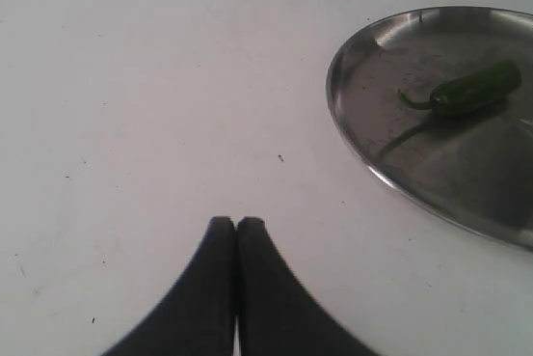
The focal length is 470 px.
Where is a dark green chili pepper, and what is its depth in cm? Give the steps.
Position in the image: (474, 88)
Endpoints: (413, 108), (520, 77)
Size in the image = sqrt((520 - 413)**2 + (108 - 77)**2) = 111 px
Real size ~ 7.7 cm
Depth = focal length * real size / size in the image = 470 * 7.7 / 111 = 32.6 cm
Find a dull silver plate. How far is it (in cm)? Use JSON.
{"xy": [357, 114], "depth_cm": 34.0}
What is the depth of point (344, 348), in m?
0.065
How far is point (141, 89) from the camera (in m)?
0.375
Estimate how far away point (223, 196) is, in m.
0.288
